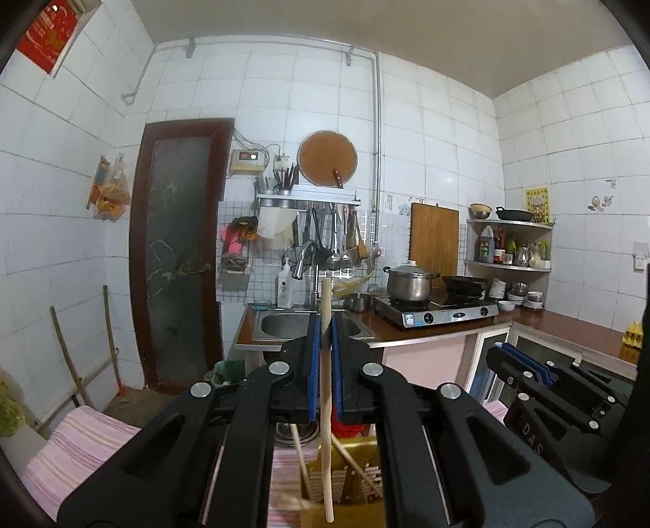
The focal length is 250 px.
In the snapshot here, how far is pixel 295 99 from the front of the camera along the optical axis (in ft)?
4.570

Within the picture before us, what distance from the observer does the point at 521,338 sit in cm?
109.9

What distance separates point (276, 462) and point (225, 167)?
4.765 feet

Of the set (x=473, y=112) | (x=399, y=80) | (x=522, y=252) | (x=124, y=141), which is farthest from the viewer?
(x=473, y=112)

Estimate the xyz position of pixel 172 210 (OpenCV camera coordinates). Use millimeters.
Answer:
(-932, -292, 1314)

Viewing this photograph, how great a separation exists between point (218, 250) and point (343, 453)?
134.7 centimetres

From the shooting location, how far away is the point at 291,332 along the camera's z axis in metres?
1.047

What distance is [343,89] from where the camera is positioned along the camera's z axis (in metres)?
1.453

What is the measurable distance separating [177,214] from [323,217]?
89.3 cm

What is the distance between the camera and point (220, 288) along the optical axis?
1.399 meters

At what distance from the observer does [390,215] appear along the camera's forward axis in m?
1.574

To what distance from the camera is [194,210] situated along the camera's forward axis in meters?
1.344

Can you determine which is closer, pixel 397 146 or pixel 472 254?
pixel 397 146

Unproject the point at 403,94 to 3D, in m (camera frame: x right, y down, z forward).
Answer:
(0.597, -1.245, 1.546)

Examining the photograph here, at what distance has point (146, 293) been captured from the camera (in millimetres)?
1312

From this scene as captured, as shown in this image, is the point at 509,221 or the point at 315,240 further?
the point at 509,221

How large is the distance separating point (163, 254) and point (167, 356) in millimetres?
699
